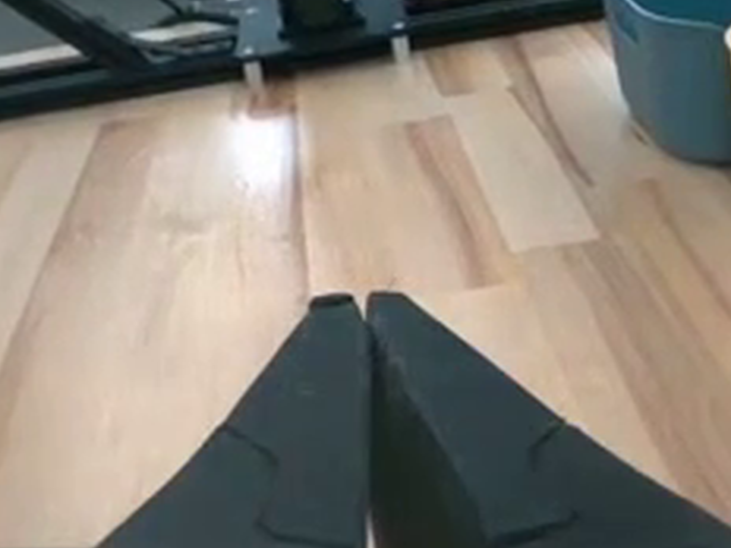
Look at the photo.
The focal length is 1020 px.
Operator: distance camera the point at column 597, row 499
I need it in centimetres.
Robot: 6.8 cm.
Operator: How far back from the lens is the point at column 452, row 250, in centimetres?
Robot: 48.5 cm.
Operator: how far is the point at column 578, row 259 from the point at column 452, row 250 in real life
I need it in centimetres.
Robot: 5.8 cm.
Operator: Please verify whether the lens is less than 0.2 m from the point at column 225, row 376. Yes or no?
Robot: No.
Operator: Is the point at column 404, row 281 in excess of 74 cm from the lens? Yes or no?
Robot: No.
